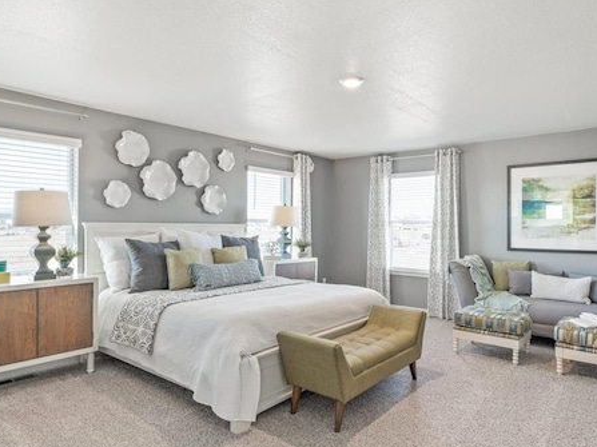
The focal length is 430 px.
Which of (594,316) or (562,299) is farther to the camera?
(562,299)

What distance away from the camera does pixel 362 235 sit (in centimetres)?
685

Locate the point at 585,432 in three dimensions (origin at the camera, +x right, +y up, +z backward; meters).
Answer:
(1.79, -1.31, -2.57)

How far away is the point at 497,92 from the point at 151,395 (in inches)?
145

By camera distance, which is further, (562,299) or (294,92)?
(562,299)

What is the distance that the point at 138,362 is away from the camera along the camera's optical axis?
11.1 ft

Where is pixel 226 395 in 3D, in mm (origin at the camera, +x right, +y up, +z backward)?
(-441, -1059, -2569)

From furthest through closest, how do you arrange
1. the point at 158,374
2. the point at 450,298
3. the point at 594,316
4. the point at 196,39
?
the point at 450,298 → the point at 594,316 → the point at 158,374 → the point at 196,39

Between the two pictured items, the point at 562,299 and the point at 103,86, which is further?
the point at 562,299

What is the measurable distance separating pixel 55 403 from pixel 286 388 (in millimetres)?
1654

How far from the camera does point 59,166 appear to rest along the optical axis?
4048 mm

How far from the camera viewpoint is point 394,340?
318 cm

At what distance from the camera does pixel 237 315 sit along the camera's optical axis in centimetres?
283

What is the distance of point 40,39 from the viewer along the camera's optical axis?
8.84 ft

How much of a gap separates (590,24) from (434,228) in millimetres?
3730

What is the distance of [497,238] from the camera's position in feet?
18.2

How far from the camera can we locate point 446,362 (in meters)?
3.96

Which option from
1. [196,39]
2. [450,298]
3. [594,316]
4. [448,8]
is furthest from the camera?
[450,298]

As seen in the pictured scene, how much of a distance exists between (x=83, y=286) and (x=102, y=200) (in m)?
1.06

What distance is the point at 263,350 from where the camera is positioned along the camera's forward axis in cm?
281

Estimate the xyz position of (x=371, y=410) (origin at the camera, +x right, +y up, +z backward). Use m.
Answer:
(0.51, -1.31, -2.90)

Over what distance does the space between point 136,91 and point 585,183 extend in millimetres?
4895

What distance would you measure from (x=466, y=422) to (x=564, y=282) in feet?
8.81
